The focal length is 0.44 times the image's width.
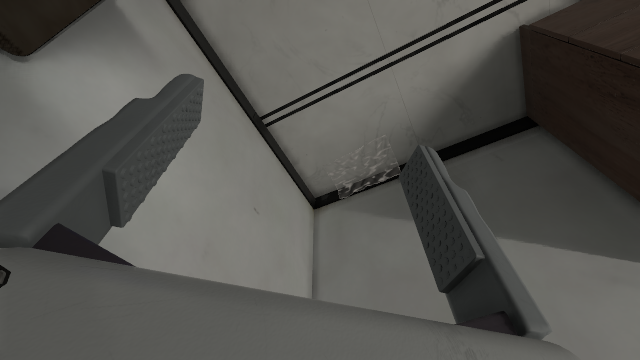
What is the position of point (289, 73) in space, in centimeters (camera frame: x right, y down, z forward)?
(-13.0, -45.4, 125.0)

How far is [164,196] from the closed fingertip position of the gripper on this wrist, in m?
0.661

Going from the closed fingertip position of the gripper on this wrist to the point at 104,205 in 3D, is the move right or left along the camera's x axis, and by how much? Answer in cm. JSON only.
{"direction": "left", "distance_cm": 5.4}

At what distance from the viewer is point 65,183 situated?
6.5cm

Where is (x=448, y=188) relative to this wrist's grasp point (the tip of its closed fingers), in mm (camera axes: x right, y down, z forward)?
(57, 26, -24)

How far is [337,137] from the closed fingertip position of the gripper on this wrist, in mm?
1308

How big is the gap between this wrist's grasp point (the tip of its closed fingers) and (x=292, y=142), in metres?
1.325

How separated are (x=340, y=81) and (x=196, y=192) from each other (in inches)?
30.87

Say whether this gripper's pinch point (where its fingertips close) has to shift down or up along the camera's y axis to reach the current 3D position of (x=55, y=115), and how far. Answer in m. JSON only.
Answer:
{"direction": "up", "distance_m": 0.094}

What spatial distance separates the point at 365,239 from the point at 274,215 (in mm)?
419

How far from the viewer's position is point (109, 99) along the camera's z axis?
652 millimetres

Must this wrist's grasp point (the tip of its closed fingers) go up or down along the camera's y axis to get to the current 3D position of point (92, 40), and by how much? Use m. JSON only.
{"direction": "up", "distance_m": 0.295}

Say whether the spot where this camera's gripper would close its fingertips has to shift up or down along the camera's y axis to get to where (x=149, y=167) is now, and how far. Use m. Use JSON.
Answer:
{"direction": "down", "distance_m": 0.019}

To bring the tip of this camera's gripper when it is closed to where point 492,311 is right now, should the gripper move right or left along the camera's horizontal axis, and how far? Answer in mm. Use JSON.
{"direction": "right", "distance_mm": 54}

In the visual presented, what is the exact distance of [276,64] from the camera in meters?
1.227

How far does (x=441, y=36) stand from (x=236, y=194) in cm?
99.6

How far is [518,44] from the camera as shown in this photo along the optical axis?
1.180 metres

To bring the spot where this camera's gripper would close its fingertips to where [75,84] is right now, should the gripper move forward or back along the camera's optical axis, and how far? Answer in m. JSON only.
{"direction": "forward", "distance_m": 0.446}

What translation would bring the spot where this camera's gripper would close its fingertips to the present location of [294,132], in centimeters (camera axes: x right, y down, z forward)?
(-12.0, -20.7, 127.5)

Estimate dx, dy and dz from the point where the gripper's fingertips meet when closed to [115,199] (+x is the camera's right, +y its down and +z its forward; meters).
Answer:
(-0.051, 0.028, -0.066)
